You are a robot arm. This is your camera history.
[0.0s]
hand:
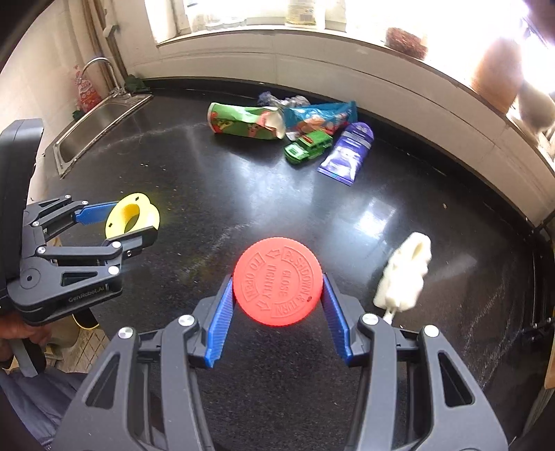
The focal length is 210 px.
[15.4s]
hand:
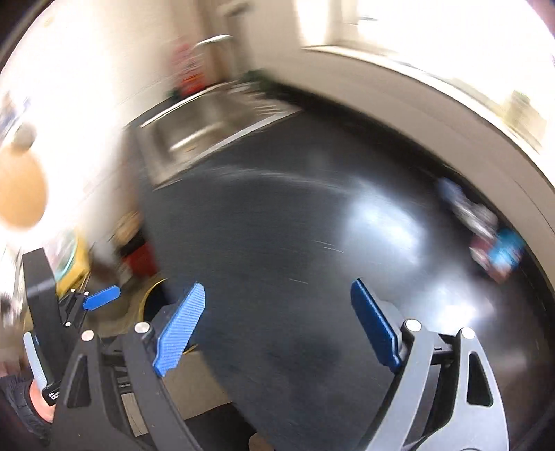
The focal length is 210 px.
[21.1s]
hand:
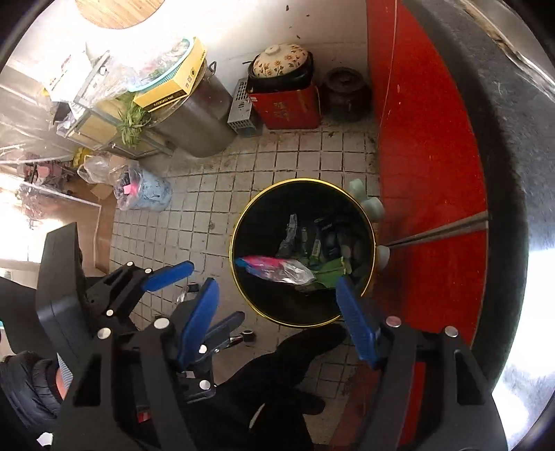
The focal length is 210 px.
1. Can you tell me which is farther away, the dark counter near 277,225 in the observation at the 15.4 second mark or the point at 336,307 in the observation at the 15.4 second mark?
the dark counter near 277,225 in the observation at the 15.4 second mark
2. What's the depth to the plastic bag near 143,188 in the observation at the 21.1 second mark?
0.872 m
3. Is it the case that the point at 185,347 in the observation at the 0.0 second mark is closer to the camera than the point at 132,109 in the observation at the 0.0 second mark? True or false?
true
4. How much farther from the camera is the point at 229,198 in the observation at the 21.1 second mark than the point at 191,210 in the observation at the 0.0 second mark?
0.696 m
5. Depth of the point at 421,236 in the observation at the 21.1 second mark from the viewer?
0.256 m
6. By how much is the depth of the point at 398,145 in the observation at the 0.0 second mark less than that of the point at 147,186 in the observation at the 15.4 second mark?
0.105 m
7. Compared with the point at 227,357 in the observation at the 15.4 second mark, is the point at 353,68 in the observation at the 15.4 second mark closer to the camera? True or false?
false
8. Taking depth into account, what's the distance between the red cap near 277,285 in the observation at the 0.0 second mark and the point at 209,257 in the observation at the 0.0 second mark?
0.149 m
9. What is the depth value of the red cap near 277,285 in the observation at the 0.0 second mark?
0.113 m
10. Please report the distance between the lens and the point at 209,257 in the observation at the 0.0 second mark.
0.239 m
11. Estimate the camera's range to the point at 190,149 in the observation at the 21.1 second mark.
0.967 m
